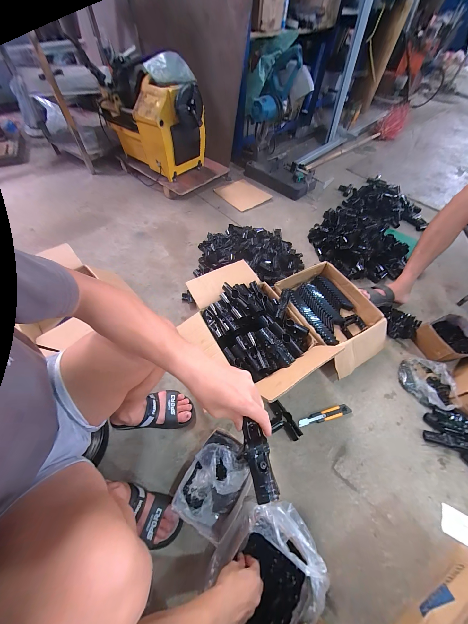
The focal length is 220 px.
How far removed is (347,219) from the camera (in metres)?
1.232

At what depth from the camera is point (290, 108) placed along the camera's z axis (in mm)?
1339

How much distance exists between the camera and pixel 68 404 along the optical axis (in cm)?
45.5

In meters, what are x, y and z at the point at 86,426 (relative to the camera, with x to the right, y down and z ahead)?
(-0.329, 0.255, 0.487)

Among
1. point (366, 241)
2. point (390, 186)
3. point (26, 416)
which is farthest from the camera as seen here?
point (390, 186)

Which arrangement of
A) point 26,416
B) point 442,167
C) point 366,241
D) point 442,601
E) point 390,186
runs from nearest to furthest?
point 26,416, point 442,601, point 366,241, point 390,186, point 442,167

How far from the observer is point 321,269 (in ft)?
3.138

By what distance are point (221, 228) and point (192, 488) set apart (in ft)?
3.580

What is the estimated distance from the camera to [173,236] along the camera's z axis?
118.7 centimetres

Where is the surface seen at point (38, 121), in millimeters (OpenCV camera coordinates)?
(-1233, -1198, 1377)

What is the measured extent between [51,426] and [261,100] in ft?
5.382

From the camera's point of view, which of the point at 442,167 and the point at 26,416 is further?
the point at 442,167

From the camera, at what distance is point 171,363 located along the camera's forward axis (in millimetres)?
318

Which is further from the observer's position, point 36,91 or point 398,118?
point 398,118

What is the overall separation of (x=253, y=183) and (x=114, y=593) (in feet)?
5.618

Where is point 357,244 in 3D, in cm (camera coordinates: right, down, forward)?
(59.9, -32.6, 106.2)

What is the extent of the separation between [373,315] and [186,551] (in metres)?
0.926

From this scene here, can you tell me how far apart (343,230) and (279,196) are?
51.1cm

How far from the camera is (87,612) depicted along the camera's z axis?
220mm

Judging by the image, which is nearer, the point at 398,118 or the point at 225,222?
the point at 225,222

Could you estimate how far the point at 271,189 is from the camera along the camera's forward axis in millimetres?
1425

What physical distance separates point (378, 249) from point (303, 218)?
440 millimetres

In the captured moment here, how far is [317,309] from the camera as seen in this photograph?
34.82 inches
